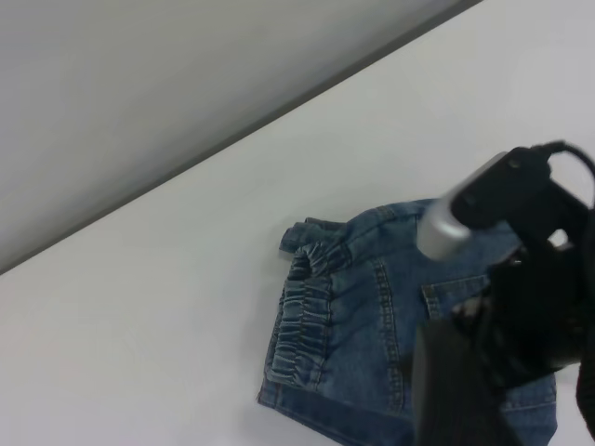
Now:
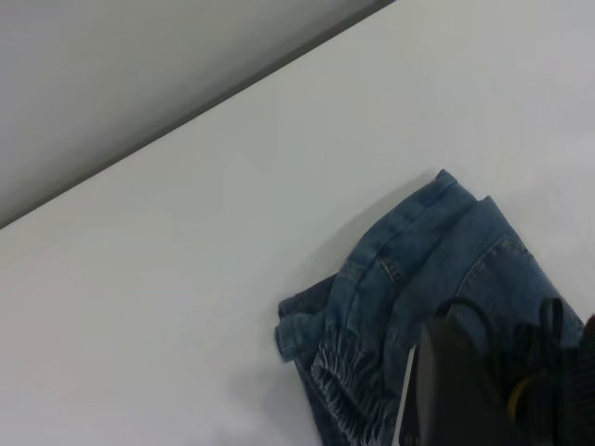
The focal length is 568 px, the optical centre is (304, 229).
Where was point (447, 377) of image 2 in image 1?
on the gripper
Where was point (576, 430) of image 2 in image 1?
on the gripper
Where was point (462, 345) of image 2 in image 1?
on the gripper
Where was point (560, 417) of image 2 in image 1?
on the gripper
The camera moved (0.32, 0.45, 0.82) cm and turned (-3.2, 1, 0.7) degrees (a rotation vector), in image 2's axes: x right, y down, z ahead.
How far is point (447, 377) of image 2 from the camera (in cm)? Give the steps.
Same point in image 1: it moves with the camera, so can't triangulate
Depth ≈ 10.0 cm
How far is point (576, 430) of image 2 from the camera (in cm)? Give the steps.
Same point in image 1: it moves with the camera, so can't triangulate
Depth ≈ 11.2 cm
